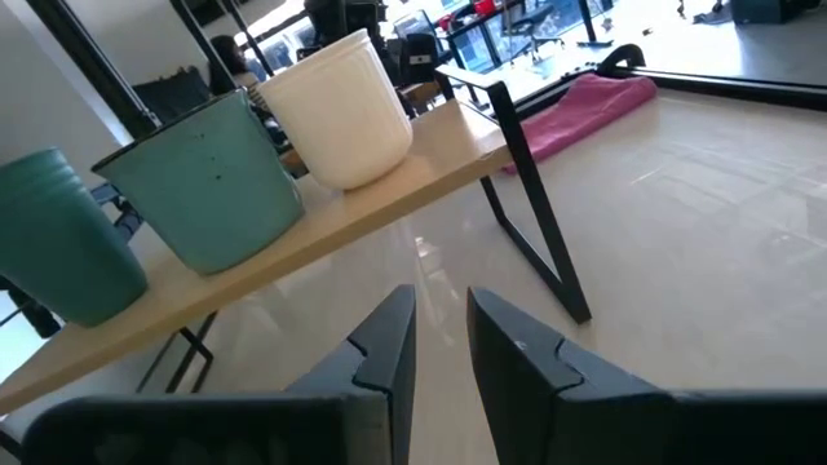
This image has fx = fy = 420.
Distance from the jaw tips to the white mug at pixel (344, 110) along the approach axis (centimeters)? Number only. 18.3
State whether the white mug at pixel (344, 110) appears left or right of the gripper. left
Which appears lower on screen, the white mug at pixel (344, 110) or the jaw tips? the jaw tips
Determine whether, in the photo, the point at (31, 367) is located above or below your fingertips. below
